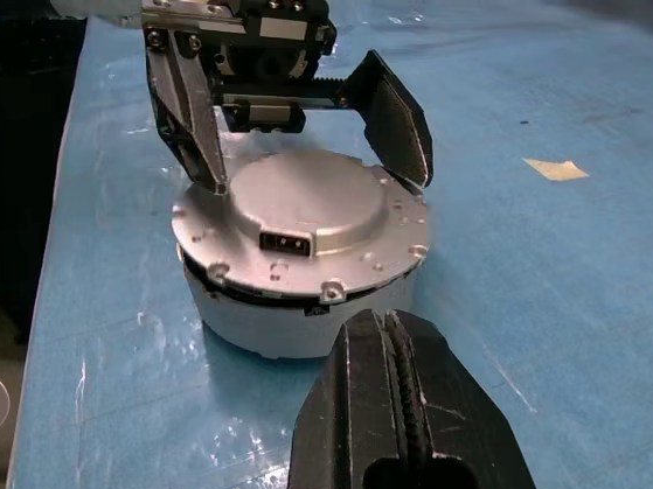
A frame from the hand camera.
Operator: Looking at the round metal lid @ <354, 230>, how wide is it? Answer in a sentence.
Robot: The round metal lid @ <354, 230> measures 0.09 metres across.
